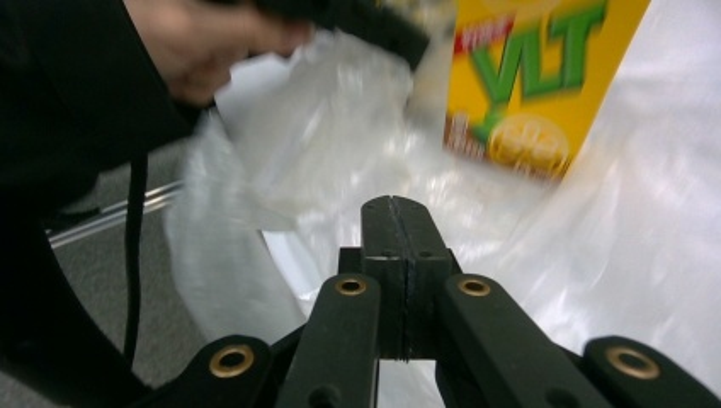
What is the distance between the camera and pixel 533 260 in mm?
151

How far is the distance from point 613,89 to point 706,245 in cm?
11.0

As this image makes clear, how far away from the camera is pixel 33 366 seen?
26.1 cm

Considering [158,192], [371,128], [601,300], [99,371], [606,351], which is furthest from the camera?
[158,192]

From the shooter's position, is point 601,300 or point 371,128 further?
point 371,128

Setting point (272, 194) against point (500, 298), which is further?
point (272, 194)

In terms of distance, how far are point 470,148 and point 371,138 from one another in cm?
5.4

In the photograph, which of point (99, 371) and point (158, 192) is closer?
point (99, 371)

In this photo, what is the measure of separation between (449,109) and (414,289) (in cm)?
13.1

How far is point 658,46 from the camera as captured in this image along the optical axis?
24.2 centimetres

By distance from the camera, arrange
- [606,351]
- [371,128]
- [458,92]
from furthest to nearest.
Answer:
1. [371,128]
2. [458,92]
3. [606,351]

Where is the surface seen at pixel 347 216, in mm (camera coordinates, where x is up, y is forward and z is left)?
(-6, 180, 6)

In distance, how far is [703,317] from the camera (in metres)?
0.130

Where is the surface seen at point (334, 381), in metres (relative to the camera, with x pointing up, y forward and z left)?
(-0.025, 0.051, 0.004)

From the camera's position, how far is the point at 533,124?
0.544 ft

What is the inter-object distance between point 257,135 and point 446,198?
121 mm

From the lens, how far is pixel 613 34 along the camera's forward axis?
128 millimetres

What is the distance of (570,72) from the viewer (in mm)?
143

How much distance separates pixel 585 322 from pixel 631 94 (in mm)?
153

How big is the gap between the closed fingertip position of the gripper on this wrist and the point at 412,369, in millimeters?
46

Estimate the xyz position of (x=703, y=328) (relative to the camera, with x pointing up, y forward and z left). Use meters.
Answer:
(-0.044, 0.128, -0.119)

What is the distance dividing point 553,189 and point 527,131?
0.100ft

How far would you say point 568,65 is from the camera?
142mm

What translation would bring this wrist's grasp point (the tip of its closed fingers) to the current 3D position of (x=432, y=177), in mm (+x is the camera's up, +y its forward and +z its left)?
(20, 77, -28)

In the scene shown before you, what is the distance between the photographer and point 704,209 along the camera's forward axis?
0.520 feet

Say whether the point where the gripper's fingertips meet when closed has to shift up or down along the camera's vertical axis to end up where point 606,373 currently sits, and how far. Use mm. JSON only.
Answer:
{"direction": "down", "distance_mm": 18}

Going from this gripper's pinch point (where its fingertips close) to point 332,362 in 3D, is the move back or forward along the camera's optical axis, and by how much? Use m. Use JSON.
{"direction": "back", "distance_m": 0.058}
